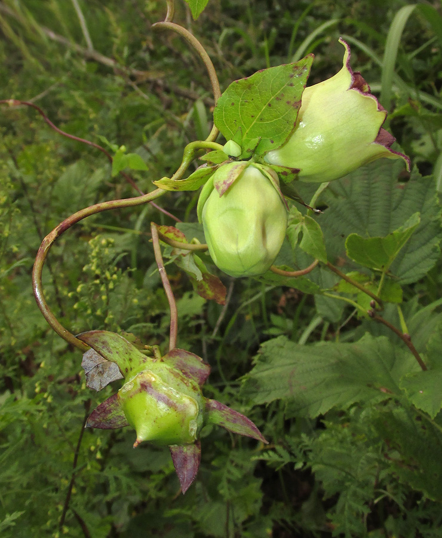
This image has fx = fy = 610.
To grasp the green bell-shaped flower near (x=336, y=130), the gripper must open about 2.6 cm.
